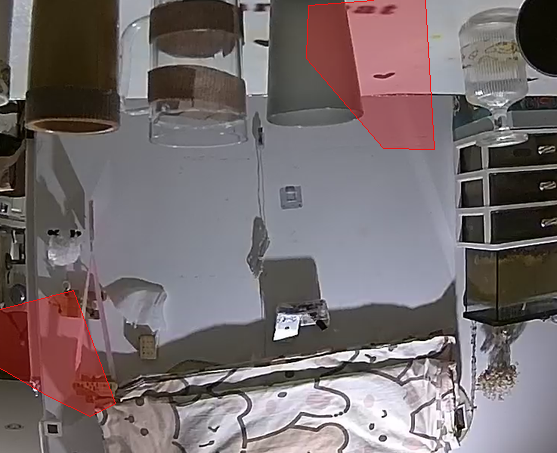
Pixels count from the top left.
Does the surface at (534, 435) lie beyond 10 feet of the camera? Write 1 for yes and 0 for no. 0
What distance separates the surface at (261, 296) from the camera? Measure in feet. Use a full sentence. In this image, the depth of the surface at (261, 296) is roughly 4.6 feet.
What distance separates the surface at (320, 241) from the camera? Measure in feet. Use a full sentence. From where the picture was taken, the surface at (320, 241) is about 4.7 feet away.
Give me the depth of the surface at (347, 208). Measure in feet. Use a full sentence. Seen from the camera, the surface at (347, 208) lies at a depth of 4.8 feet.
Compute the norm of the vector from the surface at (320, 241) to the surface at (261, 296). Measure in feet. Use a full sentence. From the surface at (320, 241) to the surface at (261, 296) it is 0.7 feet.
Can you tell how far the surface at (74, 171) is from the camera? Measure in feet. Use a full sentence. Measured from the camera, the surface at (74, 171) is 4.4 feet away.
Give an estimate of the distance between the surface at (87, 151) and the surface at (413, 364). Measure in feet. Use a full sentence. The 3D distance between the surface at (87, 151) and the surface at (413, 364) comes to 3.3 feet.
